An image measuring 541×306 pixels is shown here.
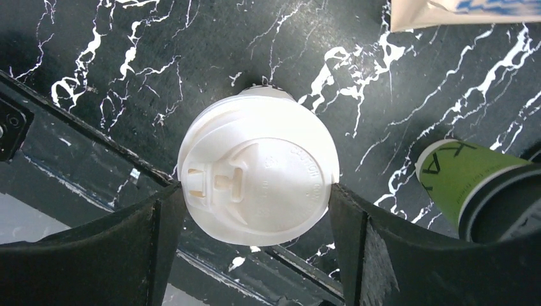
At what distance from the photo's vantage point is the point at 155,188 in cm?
31.7

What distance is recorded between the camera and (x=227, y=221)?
148 mm

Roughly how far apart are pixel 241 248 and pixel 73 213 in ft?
0.672

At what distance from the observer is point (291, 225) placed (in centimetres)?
14.9

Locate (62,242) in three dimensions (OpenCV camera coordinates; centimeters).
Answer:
(-5.3, 2.2, 7.0)

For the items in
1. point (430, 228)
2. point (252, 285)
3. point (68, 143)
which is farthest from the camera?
point (252, 285)

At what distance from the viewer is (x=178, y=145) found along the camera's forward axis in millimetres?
295

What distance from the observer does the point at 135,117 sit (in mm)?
284

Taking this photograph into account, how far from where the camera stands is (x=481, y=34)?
252 mm

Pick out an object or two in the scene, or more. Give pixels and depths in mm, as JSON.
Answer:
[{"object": "takeout coffee", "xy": [456, 175], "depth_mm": 228}, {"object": "white lidded cup", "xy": [258, 159], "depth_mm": 134}]

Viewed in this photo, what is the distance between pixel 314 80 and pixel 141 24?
6.64 inches

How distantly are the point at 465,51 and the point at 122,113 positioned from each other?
13.45 inches

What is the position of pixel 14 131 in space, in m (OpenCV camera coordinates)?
(-0.267, -0.026, 0.286)

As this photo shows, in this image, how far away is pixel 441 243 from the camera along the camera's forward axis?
2.57 inches

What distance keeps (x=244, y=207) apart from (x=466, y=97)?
25.9 cm

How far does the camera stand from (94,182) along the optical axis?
1.032ft

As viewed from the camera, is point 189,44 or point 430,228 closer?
point 189,44

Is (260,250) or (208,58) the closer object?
(208,58)
